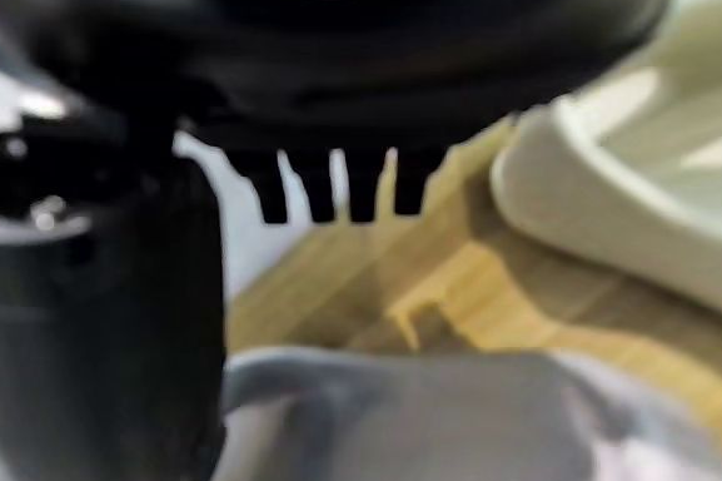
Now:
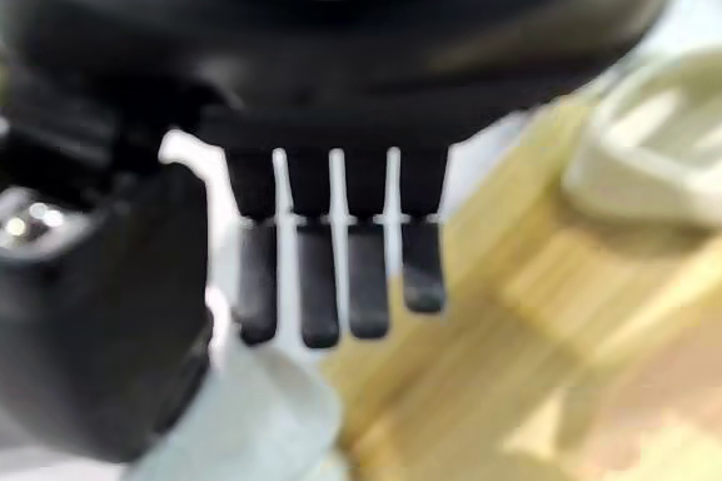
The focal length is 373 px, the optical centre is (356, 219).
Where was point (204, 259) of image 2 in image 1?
on the gripper
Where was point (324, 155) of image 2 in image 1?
on the gripper
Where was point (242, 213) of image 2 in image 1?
moved
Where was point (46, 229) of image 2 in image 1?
moved
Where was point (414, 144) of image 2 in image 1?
on the gripper
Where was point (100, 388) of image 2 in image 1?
on the gripper
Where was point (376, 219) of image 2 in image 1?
moved
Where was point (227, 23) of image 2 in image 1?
on the gripper
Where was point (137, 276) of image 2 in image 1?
on the gripper
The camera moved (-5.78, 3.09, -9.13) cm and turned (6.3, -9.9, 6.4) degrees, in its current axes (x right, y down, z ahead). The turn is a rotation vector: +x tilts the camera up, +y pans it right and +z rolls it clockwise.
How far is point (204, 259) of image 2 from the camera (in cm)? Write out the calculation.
Same point in image 1: it moves with the camera, so can't triangulate
Estimated depth: about 8.4 cm
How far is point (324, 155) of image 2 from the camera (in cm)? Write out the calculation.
Same point in image 1: it moves with the camera, so can't triangulate
Estimated depth: about 10.7 cm
